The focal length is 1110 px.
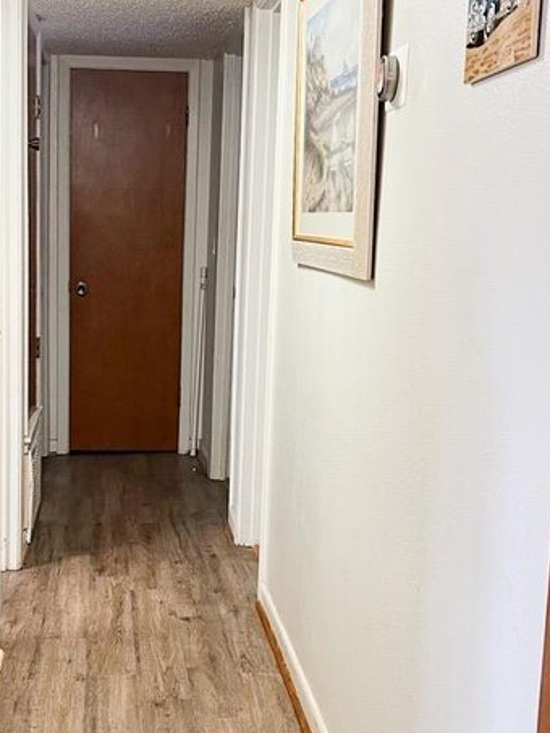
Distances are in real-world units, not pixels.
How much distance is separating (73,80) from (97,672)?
3.57 meters

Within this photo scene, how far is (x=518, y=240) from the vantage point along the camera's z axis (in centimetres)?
153

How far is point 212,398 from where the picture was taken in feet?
18.2

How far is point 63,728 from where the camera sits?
9.21ft

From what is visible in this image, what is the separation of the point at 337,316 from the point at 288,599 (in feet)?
3.32

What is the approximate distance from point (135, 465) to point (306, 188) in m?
3.07

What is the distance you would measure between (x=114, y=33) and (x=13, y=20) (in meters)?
1.30

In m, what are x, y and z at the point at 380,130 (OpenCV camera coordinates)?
(0.21, -0.47, 2.28)

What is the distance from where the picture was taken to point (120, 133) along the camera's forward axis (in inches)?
231

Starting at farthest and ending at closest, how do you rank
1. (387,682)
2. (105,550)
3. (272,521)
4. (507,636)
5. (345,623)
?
(105,550)
(272,521)
(345,623)
(387,682)
(507,636)

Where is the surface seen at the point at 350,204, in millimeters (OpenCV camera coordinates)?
(164, -356, 2503)

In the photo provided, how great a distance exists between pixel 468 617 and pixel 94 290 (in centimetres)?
453

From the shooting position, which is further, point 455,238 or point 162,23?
point 162,23

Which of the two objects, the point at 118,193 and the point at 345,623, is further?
the point at 118,193

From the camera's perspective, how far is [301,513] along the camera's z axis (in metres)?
3.10

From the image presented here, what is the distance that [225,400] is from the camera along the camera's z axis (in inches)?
213

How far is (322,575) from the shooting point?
279 cm

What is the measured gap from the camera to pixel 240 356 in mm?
4576

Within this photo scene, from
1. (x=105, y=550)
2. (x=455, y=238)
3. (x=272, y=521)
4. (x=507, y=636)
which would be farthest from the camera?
(x=105, y=550)

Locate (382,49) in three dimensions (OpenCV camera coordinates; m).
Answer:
(0.21, -0.63, 2.29)

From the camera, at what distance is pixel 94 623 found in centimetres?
354

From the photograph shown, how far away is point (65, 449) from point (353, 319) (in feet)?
12.5

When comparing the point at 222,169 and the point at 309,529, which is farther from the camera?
the point at 222,169
